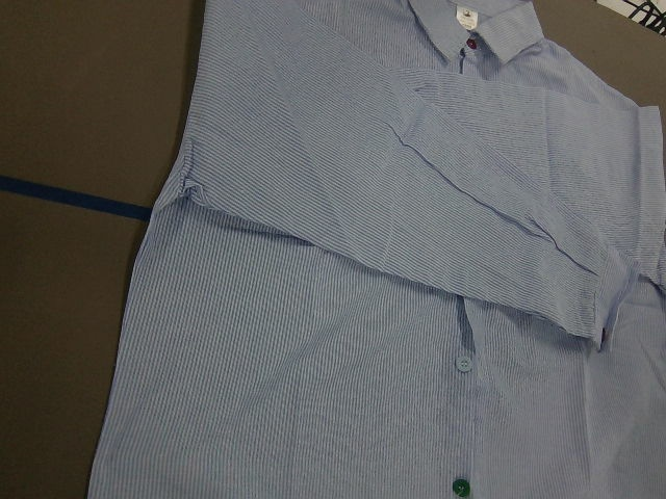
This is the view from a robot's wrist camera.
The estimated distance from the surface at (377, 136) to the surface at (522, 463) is 12.0 inches.
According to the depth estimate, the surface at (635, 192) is 21.3 inches from the camera.
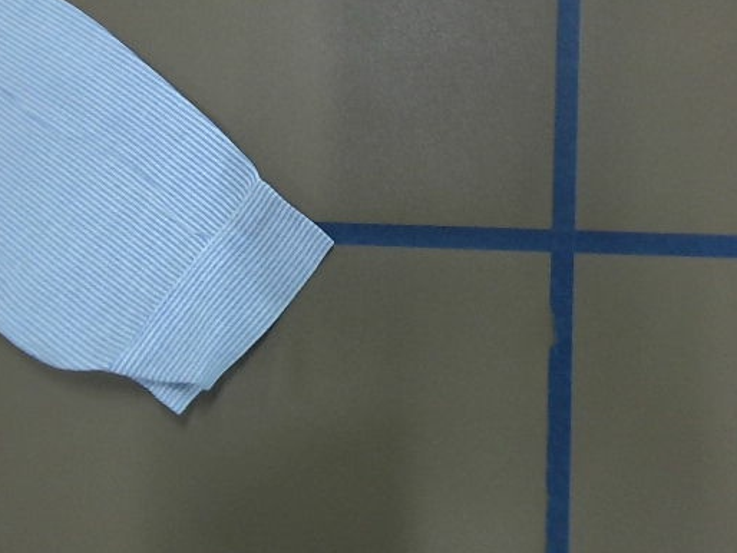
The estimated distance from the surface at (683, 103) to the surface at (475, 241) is 4.3 inches.
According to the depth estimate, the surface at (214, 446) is 11.4 inches from the camera.
